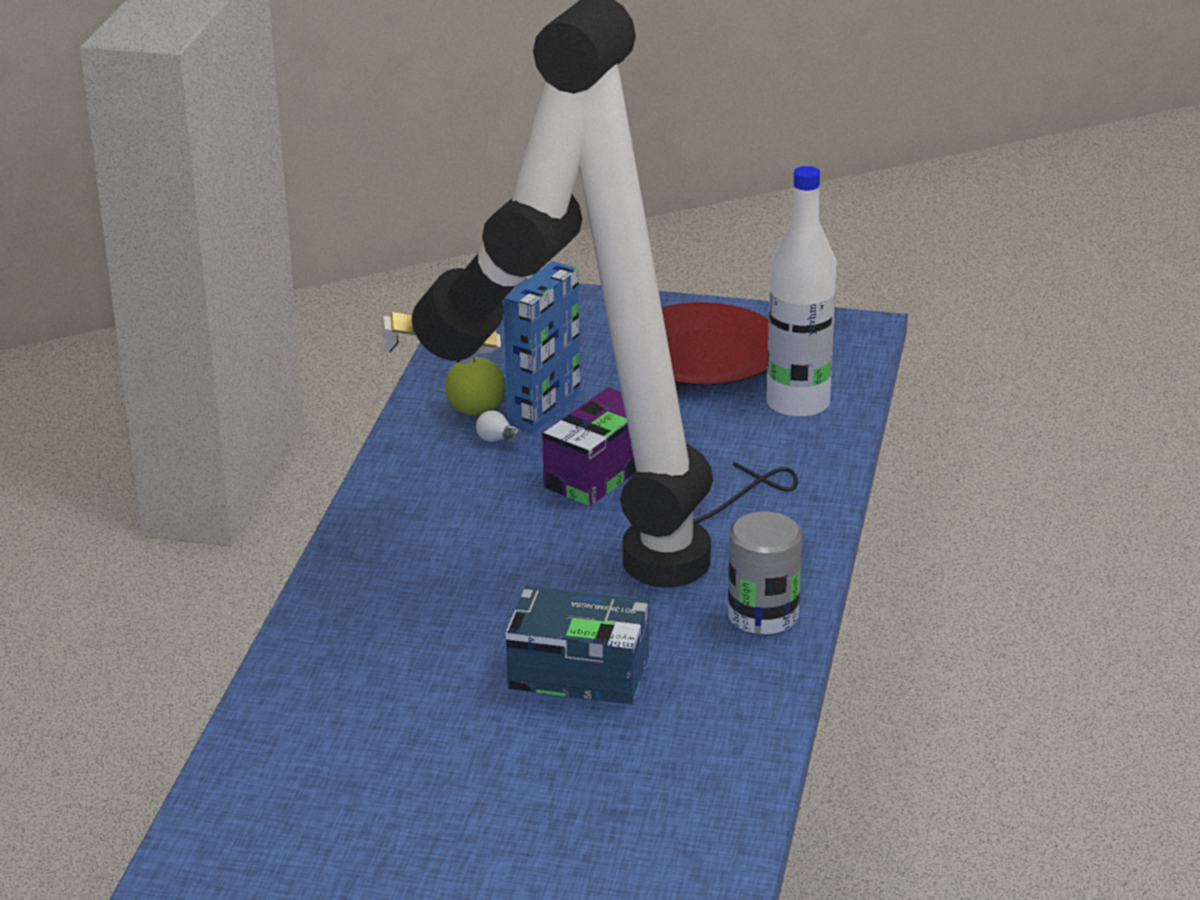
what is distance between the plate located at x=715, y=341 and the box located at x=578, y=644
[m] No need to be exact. Around 0.7 m.
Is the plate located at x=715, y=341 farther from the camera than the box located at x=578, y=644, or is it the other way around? The farther one is the plate.
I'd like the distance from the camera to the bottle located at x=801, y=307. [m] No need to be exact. 2.9 m or so.
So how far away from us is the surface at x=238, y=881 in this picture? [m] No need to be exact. It's about 2.3 m away.
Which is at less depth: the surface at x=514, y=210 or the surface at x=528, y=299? The surface at x=514, y=210 is closer to the camera.
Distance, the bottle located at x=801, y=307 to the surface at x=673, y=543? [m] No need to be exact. 0.4 m or so.
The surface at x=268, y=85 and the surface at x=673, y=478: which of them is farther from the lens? The surface at x=268, y=85 lies farther out.
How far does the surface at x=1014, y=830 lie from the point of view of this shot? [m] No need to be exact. Around 3.7 m.
